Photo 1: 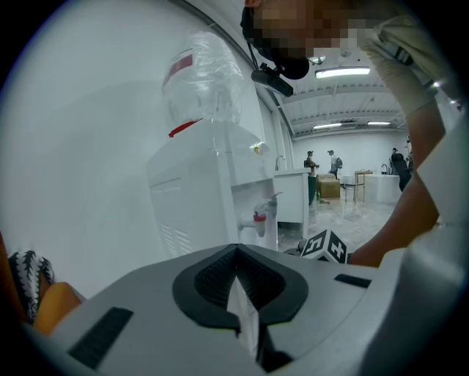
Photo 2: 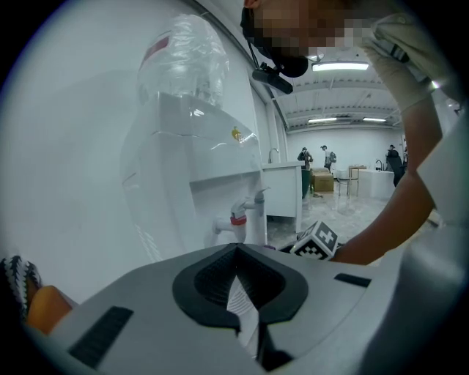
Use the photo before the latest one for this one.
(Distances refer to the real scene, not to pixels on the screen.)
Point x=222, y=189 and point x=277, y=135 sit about 3.43 m from each other.
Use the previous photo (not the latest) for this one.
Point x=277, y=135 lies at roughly 2.92 m from the camera.
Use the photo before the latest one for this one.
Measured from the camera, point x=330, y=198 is 2.82 m away.
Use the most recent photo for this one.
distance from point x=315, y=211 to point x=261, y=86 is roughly 2.87 m
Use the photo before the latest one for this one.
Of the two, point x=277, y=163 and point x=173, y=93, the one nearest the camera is point x=173, y=93.
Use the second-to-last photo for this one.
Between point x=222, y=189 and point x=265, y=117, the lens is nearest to point x=222, y=189.
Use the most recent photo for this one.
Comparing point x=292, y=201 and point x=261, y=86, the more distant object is point x=261, y=86.
